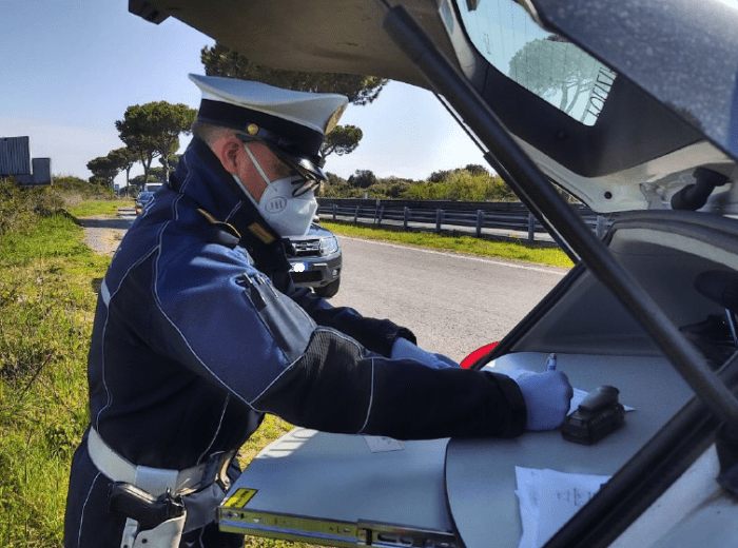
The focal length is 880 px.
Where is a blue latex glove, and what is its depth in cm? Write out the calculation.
Pixel: (420, 354)
Endpoints: (392, 346), (459, 366)
Span in pixels = √((459 − 392)² + (366 − 346)²) = 70 px
Physical span ≈ 13.6 cm
Depth = focal length × physical span / span in pixels = 880 × 13.6 / 70 = 171.0 cm
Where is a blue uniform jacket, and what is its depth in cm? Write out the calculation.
Pixel: (246, 350)
Endpoints: (97, 318), (524, 407)
Span in pixels = √((524 − 97)² + (407 − 318)²) = 436 px
Physical span ≈ 67.4 cm
Depth = focal length × physical span / span in pixels = 880 × 67.4 / 436 = 136.0 cm
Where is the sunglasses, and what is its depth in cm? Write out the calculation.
Pixel: (294, 167)
Endpoints: (236, 134), (319, 186)
Span in pixels = √((319 − 236)² + (186 − 134)²) = 98 px
Physical span ≈ 17.2 cm
Depth = focal length × physical span / span in pixels = 880 × 17.2 / 98 = 154.4 cm
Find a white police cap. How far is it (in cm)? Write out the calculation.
Pixel: (272, 118)
Endpoints: (190, 78), (323, 135)
Span in pixels = √((323 − 190)² + (135 − 78)²) = 145 px
Physical span ≈ 24.5 cm
Depth = focal length × physical span / span in pixels = 880 × 24.5 / 145 = 148.7 cm
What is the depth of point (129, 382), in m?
1.420
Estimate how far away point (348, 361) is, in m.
1.314
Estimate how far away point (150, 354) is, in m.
1.410
